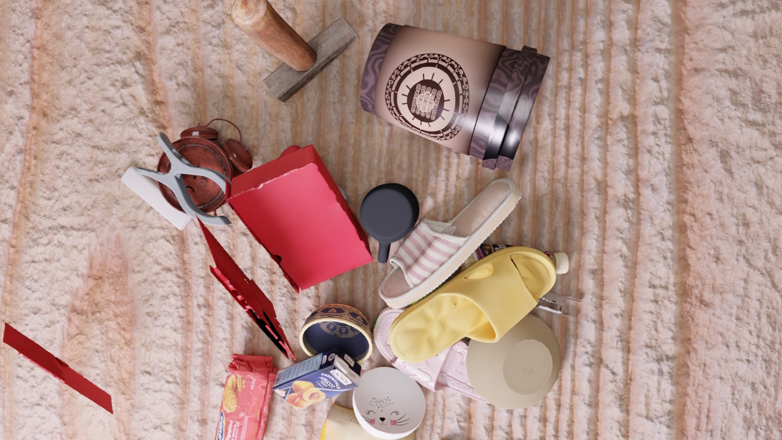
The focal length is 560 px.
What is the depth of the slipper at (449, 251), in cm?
83.7
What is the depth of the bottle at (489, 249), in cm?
84.9
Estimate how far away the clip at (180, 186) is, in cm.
82.5
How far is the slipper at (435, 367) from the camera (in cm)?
86.9
